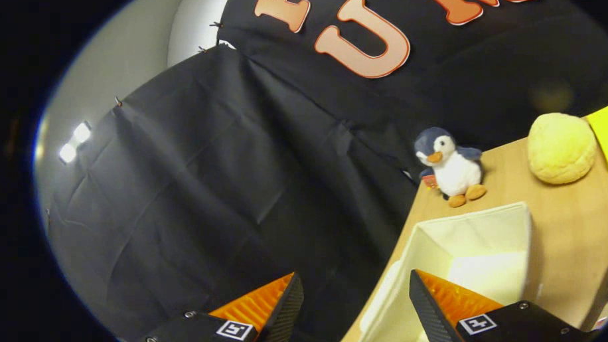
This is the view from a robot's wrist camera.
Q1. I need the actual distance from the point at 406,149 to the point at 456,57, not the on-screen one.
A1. ~0.510m.

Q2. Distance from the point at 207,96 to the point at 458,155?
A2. ~1.037m.

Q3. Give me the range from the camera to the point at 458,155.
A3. ~0.410m.

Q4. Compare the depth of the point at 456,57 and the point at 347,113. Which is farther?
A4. The point at 347,113.

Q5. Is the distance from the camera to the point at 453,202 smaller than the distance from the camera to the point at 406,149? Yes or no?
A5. Yes.

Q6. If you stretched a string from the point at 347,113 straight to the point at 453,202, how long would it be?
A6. ~0.633m.

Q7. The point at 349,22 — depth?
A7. ~0.548m.

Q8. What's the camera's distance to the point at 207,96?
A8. ~0.920m.

